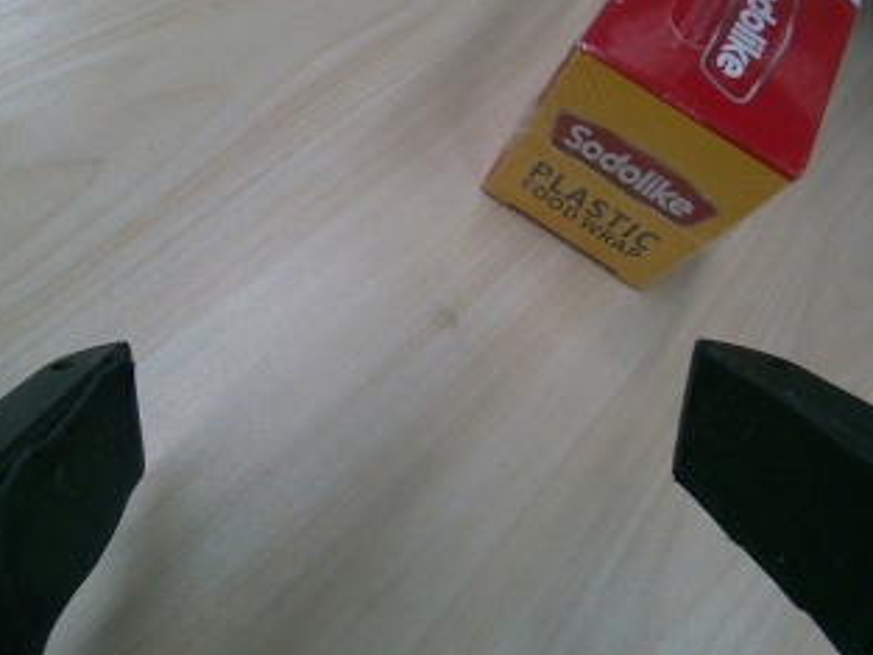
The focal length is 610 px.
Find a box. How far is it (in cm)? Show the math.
Pixel: (667, 135)
Edges: (584, 35), (798, 177)
Size in the image = √((798 - 584)² + (177 - 35)²) = 257 px
Physical size ≈ 5.1 cm
Depth = focal length · physical size / size in the image = 610 · 5.1 / 257 = 12.1 cm
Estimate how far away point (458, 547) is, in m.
0.129
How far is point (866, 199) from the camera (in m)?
0.197
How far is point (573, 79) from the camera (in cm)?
12.7
